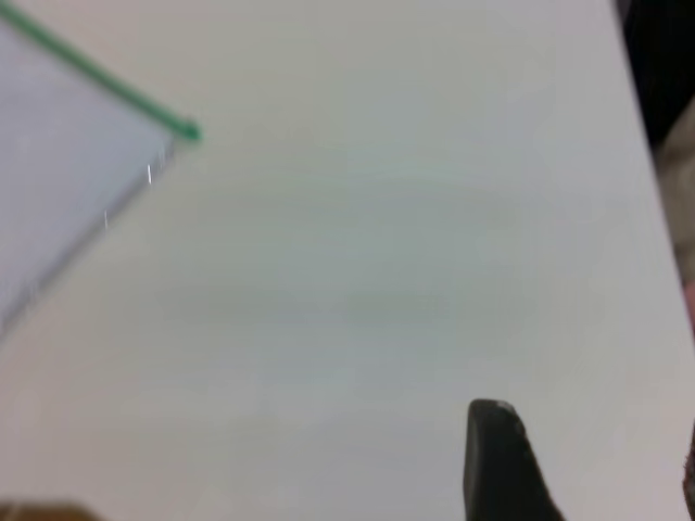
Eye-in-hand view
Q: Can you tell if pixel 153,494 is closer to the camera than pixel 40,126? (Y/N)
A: Y
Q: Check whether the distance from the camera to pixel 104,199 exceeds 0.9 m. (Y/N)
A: N
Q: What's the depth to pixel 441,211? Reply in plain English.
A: Pixel 441,211 sits about 0.540 m away.
